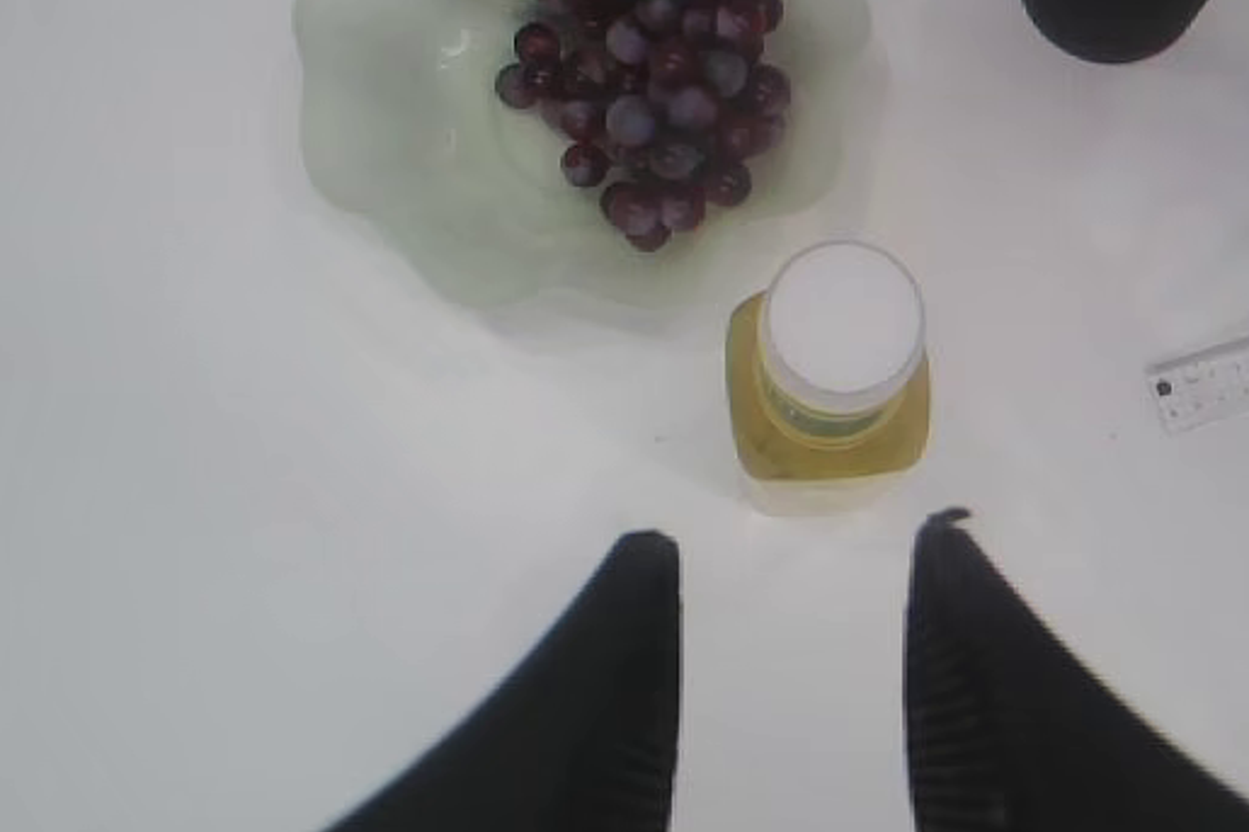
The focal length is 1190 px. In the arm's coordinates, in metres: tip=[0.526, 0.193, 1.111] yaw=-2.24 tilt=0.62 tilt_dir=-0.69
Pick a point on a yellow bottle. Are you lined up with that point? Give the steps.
Yellow bottle: at (837, 369)
Going straight down, the gripper lands at: (762, 614)
Gap right in the picture ~ 0.015 m
Gap up in the picture ~ 0.055 m
Picture right, in the arm's axes = (cos(yaw), sin(yaw)) = (cos(-2.24), sin(-2.24)) = (-0.620, -0.784)
Picture up, in the arm's axes = (-sin(yaw), cos(yaw)) = (0.784, -0.620)
Move = gap right * picture right + gap up * picture up = 0.015 * (-0.620, -0.784) + 0.055 * (0.784, -0.620) = (0.034, -0.046) m
Goal = tip + move = (0.526, 0.193) + (0.034, -0.046) = (0.560, 0.147) m
Distance to move = sqrt(0.034**2 + (-0.046)**2) = 0.057 m
Lined up (within 0.02 m)? 0.057 >= 0.02, so no
